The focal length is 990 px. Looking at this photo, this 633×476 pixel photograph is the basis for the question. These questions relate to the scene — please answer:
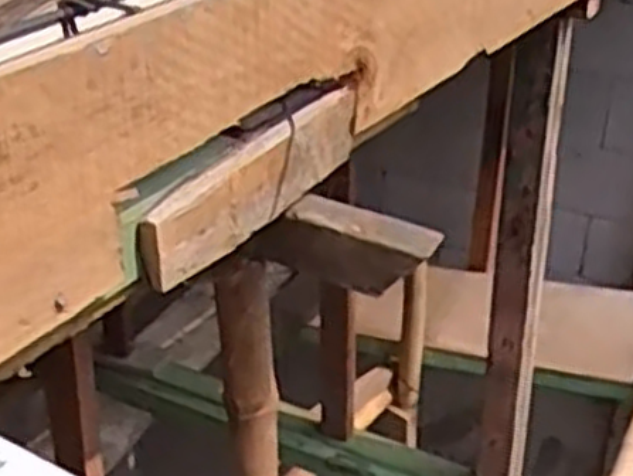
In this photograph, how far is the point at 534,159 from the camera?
1546 mm

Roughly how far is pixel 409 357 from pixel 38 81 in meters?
2.082

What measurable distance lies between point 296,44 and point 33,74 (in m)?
0.268

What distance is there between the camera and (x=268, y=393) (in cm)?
97.3

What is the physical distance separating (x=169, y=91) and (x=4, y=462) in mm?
403

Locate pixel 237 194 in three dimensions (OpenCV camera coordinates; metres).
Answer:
(-0.059, -0.032, 0.736)

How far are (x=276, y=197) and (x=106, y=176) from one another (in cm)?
20.1

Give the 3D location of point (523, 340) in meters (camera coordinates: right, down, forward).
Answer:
(0.353, 0.175, 1.742)

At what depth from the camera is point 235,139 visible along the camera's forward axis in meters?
0.777

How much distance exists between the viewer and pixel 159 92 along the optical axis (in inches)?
25.05

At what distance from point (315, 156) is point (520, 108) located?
2.383 ft

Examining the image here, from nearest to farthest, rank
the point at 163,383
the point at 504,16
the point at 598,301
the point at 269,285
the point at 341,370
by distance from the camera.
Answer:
the point at 269,285 → the point at 504,16 → the point at 341,370 → the point at 163,383 → the point at 598,301

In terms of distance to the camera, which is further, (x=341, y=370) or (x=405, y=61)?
(x=341, y=370)

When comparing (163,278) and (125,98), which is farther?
(163,278)

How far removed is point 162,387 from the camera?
7.744 ft

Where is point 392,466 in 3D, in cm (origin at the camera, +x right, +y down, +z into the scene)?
(15.2, 45.8, 203.7)

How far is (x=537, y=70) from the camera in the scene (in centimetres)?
144.3

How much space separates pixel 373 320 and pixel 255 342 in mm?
1638

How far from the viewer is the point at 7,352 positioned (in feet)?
1.898

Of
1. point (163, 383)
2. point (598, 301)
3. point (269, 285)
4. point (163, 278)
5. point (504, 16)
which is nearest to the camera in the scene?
point (163, 278)

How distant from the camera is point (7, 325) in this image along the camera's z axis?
1.869ft

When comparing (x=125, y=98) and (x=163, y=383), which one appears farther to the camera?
(x=163, y=383)

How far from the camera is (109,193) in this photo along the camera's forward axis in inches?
24.38
